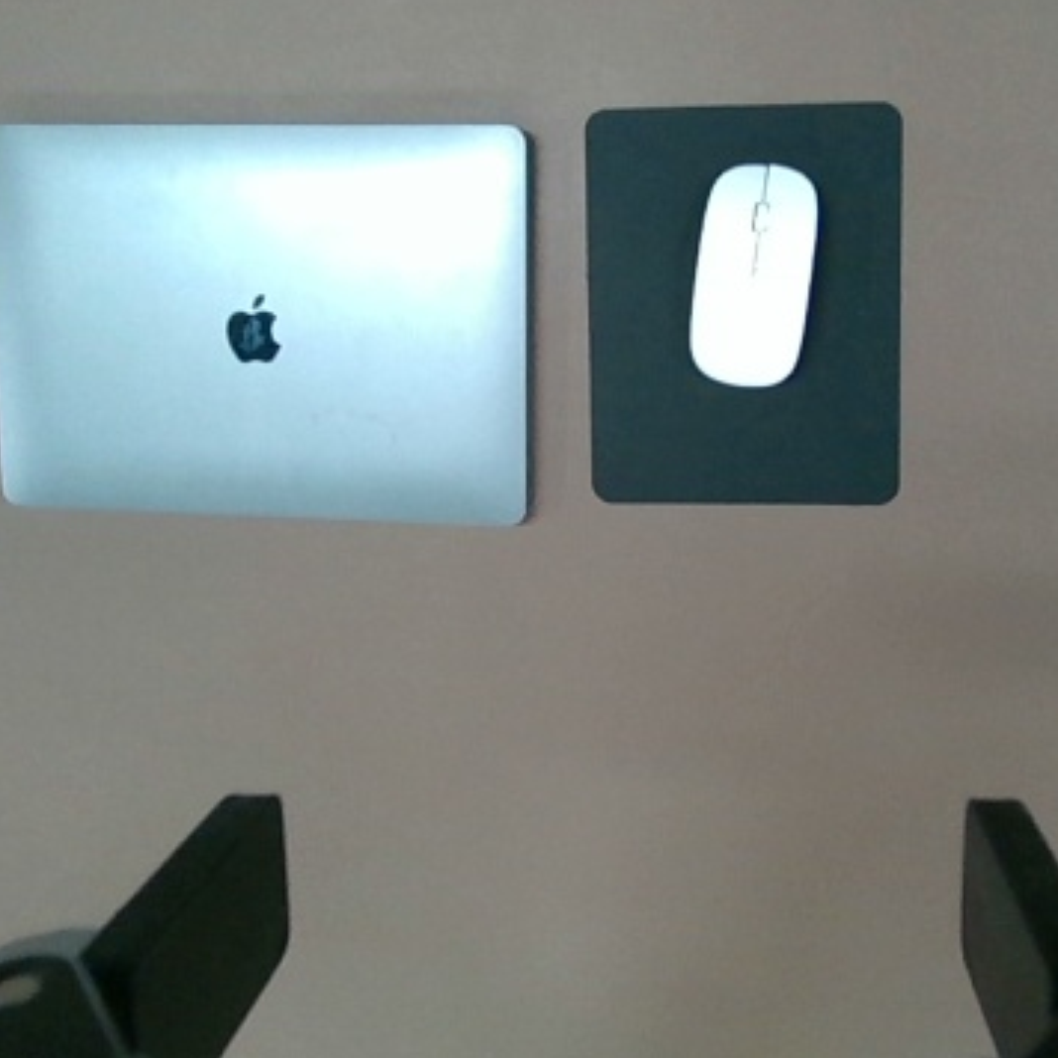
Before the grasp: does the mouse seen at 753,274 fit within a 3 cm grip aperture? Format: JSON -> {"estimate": false}
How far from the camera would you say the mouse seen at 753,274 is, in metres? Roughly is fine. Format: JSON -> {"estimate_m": 0.59}
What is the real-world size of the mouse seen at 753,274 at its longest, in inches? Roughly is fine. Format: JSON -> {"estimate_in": 5}
